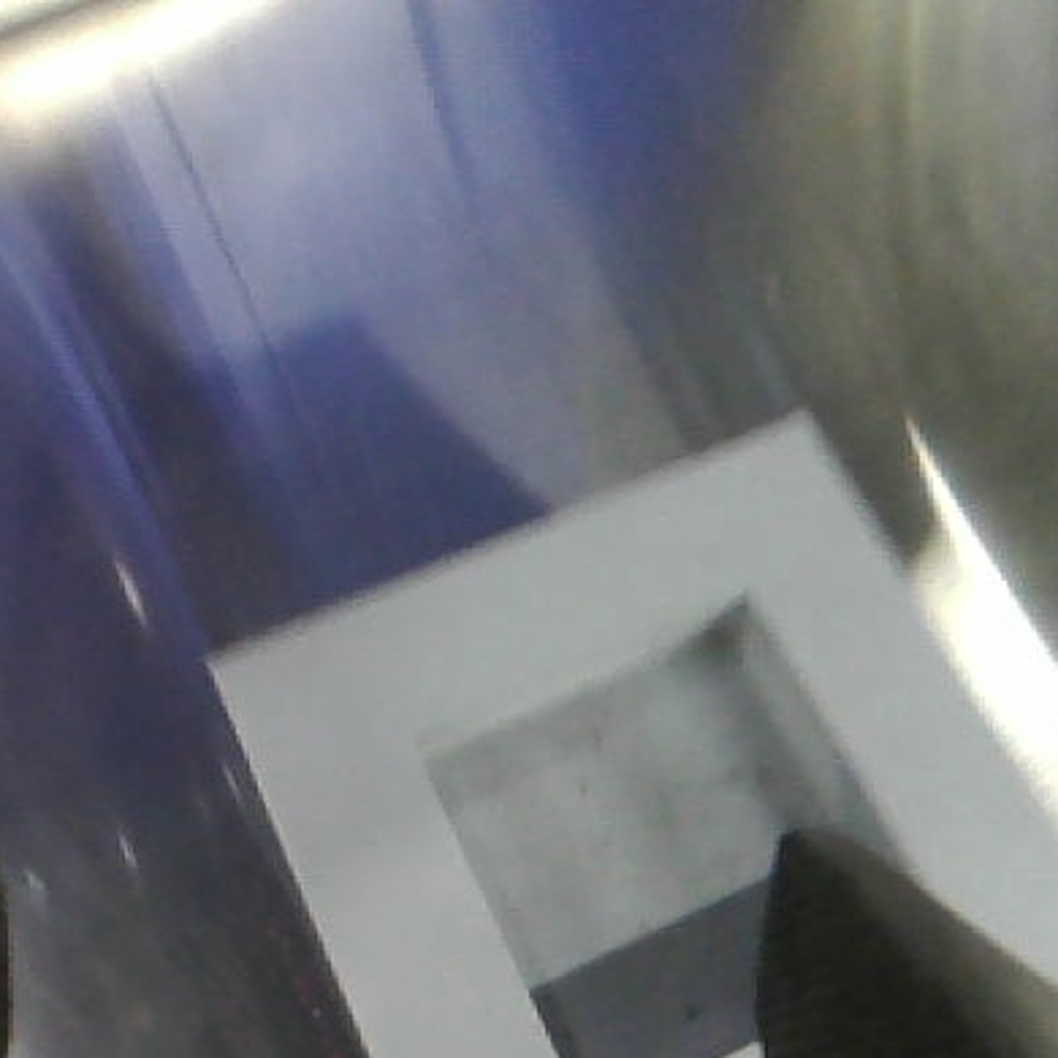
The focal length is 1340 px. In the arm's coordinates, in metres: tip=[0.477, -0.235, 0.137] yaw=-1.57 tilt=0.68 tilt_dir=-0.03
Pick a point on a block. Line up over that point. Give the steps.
Block: at (364, 817)
Where the gripper would land: (374, 957)
Offset right in the picture: about -0.001 m
Offset up in the picture: about 0.017 m
Picture right, in the arm's axes = (cos(yaw), sin(yaw)) = (cos(-1.57), sin(-1.57)) = (0.001, -1.000)
Picture up, in the arm's axes = (-sin(yaw), cos(yaw)) = (1.000, 0.001)
Move = offset right * picture right + offset up * picture up = -0.001 * (0.001, -1.000) + 0.017 * (1.000, 0.001) = (0.017, 0.001) m
Goal = tip + move = (0.477, -0.235) + (0.017, 0.001) = (0.494, -0.234) m
Distance to move = sqrt(0.017^2 + 0.001^2) = 0.017 m
Lined up before the move (within 0.02 m)? 0.017 < 0.02, so yes
